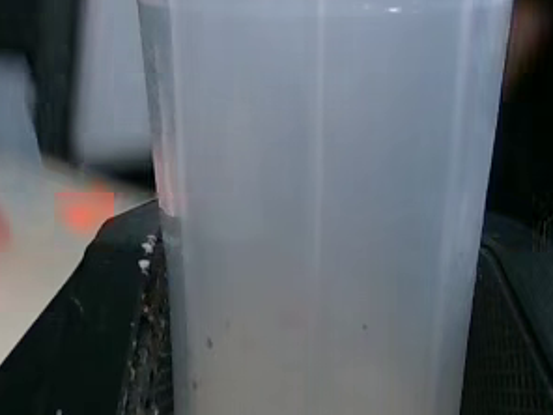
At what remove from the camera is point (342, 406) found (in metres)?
0.076

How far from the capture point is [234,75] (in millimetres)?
66

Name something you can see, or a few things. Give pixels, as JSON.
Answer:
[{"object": "clear barrel", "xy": [320, 182]}]

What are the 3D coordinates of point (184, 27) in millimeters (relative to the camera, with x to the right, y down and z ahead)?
(-9, -17, 67)

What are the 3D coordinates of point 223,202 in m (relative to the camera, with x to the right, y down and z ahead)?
(-0.005, 0.000, 0.071)

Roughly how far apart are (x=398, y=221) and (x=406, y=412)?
0.072ft

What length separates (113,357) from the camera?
66 millimetres

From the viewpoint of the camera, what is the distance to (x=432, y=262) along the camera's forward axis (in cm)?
7.3

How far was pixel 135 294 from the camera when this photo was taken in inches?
2.86

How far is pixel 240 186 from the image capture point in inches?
2.74

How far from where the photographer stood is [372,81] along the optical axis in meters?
0.065

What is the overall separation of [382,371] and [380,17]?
0.114 feet

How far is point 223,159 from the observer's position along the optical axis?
6.9 cm
